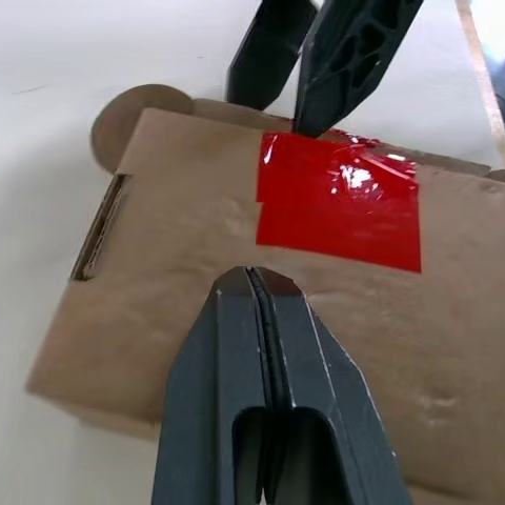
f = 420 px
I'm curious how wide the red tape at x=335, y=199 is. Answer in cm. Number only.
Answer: 4.6
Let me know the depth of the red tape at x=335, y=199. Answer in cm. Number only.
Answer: 11.9
